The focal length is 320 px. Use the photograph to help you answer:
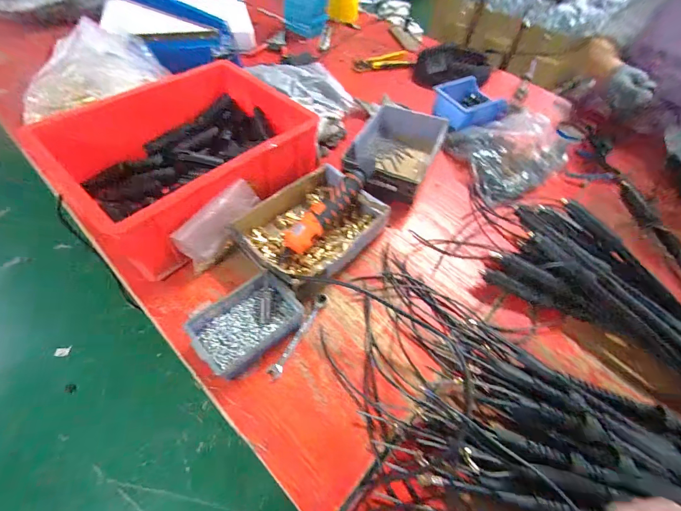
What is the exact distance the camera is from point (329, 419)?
437mm

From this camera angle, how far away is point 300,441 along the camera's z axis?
1.378ft

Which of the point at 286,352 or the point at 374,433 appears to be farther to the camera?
the point at 286,352

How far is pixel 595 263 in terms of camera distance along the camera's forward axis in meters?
0.52

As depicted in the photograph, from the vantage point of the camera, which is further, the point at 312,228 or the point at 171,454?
the point at 171,454

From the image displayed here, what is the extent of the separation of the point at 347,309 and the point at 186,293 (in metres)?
0.27

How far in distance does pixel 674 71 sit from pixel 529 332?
956 millimetres

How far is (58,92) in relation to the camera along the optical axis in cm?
75.0

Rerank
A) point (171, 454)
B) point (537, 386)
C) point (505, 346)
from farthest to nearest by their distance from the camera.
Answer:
point (171, 454) → point (505, 346) → point (537, 386)

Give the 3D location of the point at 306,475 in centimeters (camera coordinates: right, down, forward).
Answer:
(-4.3, 27.4, 40.0)

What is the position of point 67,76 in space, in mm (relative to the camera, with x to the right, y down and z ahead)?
(-626, -410, 738)

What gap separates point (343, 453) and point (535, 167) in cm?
70.4

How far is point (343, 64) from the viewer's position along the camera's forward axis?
1.06m

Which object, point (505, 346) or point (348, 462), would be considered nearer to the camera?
point (348, 462)

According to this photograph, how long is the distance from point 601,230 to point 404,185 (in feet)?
1.15

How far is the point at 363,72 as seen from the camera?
104.8 cm

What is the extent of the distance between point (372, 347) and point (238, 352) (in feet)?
0.65

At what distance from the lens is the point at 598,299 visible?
0.52 metres

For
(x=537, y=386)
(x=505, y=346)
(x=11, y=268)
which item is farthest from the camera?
(x=11, y=268)

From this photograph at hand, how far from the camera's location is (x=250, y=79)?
695 millimetres

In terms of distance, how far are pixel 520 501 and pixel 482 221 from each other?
0.47 meters

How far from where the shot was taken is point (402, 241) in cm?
63.0

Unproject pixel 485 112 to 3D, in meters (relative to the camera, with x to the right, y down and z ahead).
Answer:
(0.387, -0.383, 0.860)
